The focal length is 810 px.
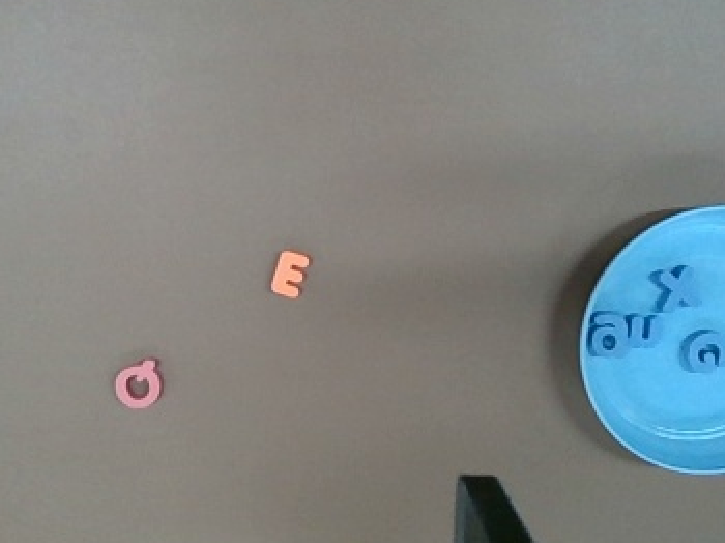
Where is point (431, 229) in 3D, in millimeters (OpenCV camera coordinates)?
(49, -32, 595)

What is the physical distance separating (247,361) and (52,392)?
0.147 metres

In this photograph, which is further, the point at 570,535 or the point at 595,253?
the point at 570,535

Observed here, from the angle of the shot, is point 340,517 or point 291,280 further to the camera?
point 340,517

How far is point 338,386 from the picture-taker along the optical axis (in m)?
0.610

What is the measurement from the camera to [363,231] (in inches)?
23.18

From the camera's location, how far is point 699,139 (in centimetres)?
60.7

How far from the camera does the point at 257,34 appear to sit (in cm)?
55.1

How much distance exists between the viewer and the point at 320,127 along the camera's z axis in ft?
1.869

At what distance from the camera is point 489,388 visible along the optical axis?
24.60 inches

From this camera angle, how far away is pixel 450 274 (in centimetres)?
60.3

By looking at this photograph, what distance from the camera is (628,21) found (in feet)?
1.914

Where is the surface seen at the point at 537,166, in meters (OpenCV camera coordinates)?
(0.125, -0.077, 0.596)

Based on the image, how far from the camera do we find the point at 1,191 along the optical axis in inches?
21.62

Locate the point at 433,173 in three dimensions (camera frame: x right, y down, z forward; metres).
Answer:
(0.050, -0.072, 0.587)

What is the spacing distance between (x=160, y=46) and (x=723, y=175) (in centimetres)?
42.0

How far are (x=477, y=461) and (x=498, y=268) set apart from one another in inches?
5.88

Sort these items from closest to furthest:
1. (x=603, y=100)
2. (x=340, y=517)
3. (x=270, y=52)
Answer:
(x=270, y=52)
(x=603, y=100)
(x=340, y=517)

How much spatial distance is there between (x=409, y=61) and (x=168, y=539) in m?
0.401

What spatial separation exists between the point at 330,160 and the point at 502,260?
147mm

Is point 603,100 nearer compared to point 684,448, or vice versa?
point 603,100

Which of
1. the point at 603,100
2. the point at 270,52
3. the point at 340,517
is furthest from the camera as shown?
the point at 340,517

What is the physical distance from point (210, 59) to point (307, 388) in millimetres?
252
